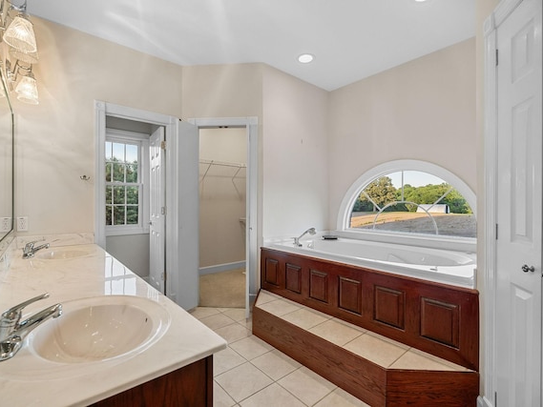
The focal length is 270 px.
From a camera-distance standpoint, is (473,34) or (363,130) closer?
(473,34)

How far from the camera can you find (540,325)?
1.14m

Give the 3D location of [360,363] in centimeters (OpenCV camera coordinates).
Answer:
(56, 101, 173)

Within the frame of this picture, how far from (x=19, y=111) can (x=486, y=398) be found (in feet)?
11.8

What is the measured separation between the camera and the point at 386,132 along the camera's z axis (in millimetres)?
3176

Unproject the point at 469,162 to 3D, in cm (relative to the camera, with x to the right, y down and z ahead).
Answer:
(185, -38, 256)

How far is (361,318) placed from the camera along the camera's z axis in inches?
82.8

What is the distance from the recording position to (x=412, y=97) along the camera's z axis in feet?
9.69

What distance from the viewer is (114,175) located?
3.77 meters

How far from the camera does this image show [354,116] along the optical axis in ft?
11.4

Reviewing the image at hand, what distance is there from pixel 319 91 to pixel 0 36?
120 inches

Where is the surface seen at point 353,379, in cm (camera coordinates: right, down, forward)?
(53, 113, 176)

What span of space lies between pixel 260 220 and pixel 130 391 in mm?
2397

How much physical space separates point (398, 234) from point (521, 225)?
1.92 m

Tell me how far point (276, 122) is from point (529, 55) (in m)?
2.20

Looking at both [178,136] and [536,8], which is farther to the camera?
[178,136]

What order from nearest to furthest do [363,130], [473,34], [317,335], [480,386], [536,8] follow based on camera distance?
[536,8] < [480,386] < [317,335] < [473,34] < [363,130]

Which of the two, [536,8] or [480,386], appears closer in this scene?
[536,8]

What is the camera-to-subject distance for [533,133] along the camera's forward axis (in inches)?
46.2

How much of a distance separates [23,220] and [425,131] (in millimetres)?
3709

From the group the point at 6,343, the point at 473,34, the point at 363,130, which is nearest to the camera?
the point at 6,343

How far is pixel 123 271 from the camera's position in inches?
57.5

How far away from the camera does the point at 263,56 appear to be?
9.44 feet
